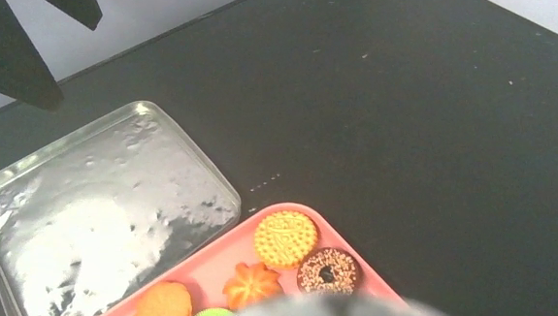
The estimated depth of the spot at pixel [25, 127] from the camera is 442 millimeters.
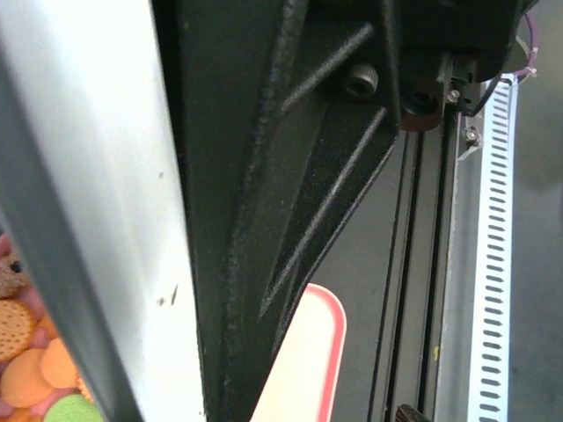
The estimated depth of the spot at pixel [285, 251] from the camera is 70 millimeters.
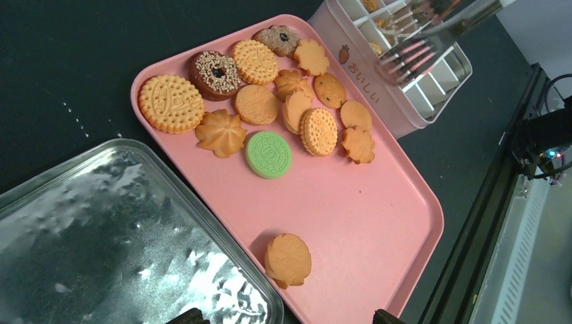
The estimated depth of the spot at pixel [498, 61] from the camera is 603 millimeters.
